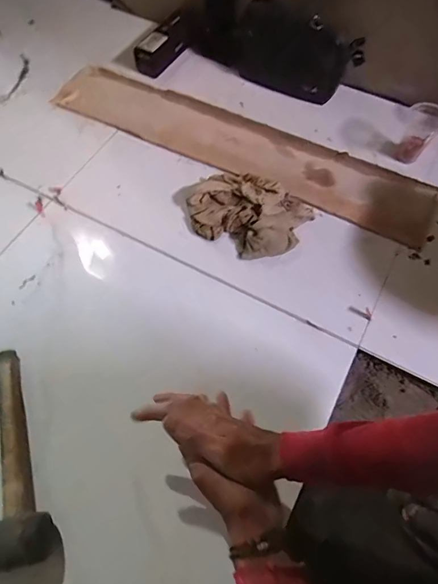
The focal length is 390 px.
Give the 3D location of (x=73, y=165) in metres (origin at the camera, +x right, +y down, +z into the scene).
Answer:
(-0.288, -0.250, 0.773)

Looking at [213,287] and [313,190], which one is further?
[313,190]

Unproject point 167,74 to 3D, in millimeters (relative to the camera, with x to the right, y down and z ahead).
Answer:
(-115, -489, 884)

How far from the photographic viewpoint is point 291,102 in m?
0.857

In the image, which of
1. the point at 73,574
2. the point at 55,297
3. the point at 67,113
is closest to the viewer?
the point at 73,574

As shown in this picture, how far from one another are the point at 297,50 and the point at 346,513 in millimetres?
831

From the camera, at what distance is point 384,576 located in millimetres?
494

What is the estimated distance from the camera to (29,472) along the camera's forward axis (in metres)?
0.519

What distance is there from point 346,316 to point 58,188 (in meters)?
0.574

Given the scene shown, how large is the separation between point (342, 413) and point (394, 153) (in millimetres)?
530

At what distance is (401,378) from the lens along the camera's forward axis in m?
0.598

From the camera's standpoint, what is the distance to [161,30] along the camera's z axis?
0.874 meters

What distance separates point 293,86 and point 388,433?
74.3cm

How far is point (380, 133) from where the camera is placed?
2.660ft

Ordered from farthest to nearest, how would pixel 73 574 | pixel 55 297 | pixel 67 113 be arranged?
pixel 67 113 > pixel 55 297 > pixel 73 574

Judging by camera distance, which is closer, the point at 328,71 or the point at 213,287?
the point at 213,287

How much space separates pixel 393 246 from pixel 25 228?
0.655m

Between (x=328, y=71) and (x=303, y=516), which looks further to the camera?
(x=328, y=71)

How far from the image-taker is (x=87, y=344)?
0.631 meters

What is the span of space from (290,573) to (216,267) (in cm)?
44.1

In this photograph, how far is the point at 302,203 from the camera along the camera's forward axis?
2.383 feet

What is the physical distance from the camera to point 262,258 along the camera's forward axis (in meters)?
0.674

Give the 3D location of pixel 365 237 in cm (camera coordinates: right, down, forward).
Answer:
(25.9, -9.7, 70.1)
